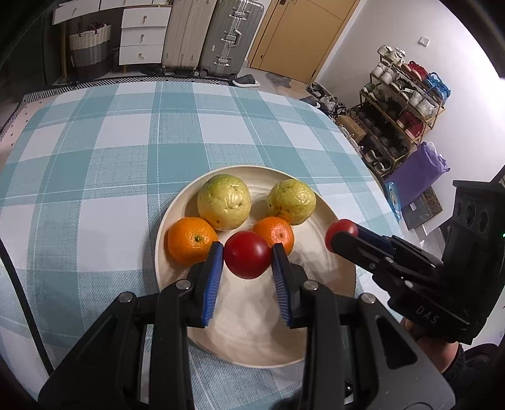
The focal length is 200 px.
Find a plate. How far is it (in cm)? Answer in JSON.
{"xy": [246, 332], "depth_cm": 13.4}
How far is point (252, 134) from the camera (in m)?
0.290
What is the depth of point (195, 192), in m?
0.175
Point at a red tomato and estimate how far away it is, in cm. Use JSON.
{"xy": [246, 254], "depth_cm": 11.4}
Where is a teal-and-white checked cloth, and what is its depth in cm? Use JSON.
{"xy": [92, 175], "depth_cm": 16.4}
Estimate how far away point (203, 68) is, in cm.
124.8
